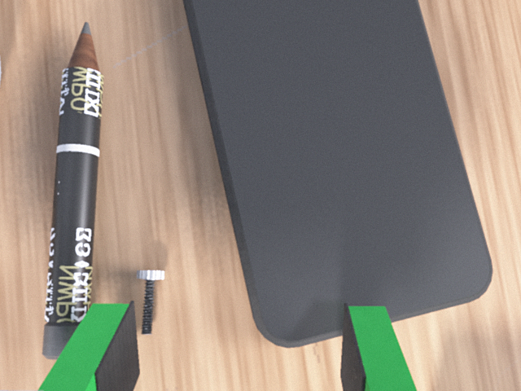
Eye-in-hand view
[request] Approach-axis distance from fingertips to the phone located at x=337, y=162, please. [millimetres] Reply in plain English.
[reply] The gripper's remaining advance to be level with the phone located at x=337, y=162 is 32 millimetres.
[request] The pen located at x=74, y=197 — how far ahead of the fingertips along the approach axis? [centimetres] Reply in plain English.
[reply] Along the tool axis, the pen located at x=74, y=197 sits beyond the tool tip by 1.6 centimetres.
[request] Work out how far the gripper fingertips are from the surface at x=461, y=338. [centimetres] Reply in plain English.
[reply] The surface at x=461, y=338 lies roughly 6.7 centimetres from the fingertips.
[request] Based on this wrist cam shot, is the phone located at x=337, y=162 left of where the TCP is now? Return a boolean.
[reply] False
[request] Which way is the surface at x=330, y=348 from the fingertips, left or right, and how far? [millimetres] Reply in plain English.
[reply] Centering the tool tip on the surface at x=330, y=348 calls for a sideways translation of 24 millimetres to the right.
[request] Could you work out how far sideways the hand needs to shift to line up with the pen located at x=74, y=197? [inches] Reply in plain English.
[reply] The lateral shift required before the jaws line up with the pen located at x=74, y=197 is 1.7 inches to the left.
